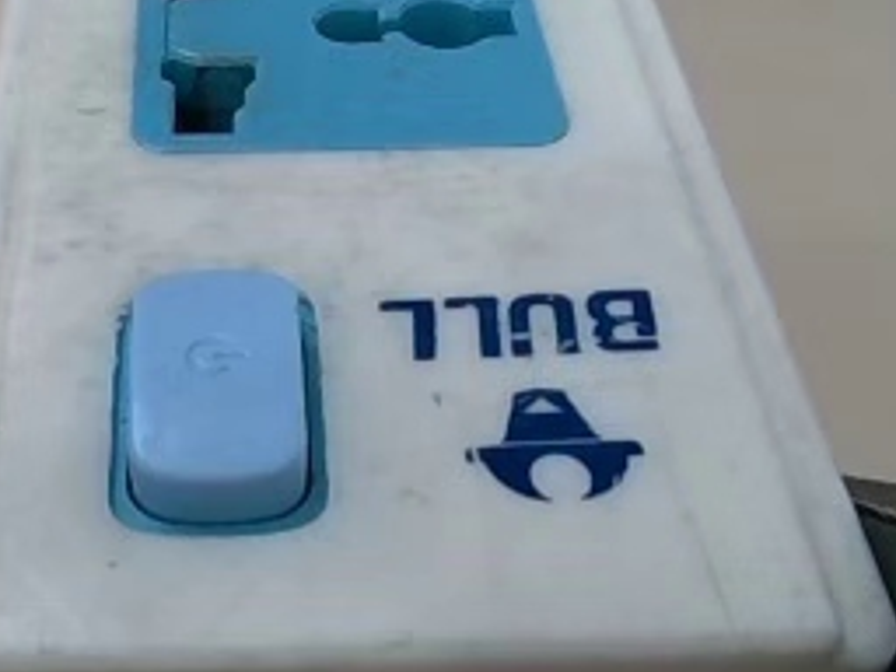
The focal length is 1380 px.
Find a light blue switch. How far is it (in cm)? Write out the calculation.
Pixel: (218, 397)
Opposite edges: (120, 397), (306, 397)
Span in the image = 306 - 120 = 186 px
Physical span ≈ 1.1 cm
Distance = focal length × physical span / span in the image = 1380 × 1.1 / 186 = 8.2 cm
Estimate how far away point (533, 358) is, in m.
0.085
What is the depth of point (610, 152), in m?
0.098
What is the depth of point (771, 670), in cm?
7.3
